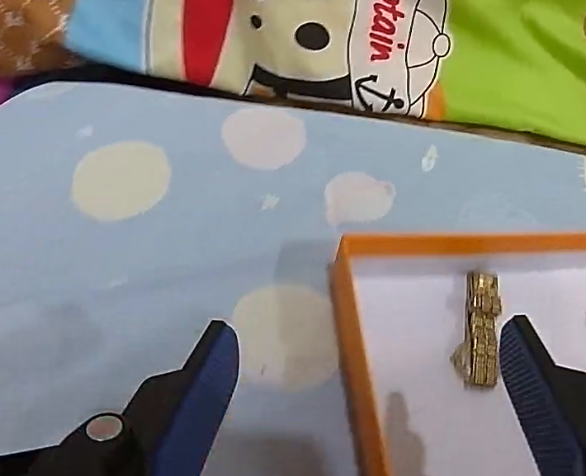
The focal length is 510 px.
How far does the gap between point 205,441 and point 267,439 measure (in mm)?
94

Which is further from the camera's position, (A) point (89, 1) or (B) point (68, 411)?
(A) point (89, 1)

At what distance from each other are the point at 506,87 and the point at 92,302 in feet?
1.056

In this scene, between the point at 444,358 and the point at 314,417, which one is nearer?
the point at 314,417

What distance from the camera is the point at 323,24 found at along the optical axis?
1.013ft

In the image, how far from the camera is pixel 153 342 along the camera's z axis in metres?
0.199

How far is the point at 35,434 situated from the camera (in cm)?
16.7

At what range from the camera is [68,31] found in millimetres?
294

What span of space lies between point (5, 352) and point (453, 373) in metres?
0.189

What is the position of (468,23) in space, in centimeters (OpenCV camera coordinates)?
(12.9, -16.1, 34.0)

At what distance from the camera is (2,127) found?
0.855 feet

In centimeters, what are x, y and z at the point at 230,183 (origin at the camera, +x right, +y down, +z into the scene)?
(-3.2, -2.7, 25.5)

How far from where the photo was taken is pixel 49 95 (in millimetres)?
281

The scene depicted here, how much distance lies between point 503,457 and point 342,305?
0.094 metres

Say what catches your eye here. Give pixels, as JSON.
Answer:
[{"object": "gold link bracelet", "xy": [479, 337]}]

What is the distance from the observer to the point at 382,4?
0.327 meters

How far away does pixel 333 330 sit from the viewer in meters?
0.213

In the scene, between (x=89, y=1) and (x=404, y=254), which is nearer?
(x=404, y=254)
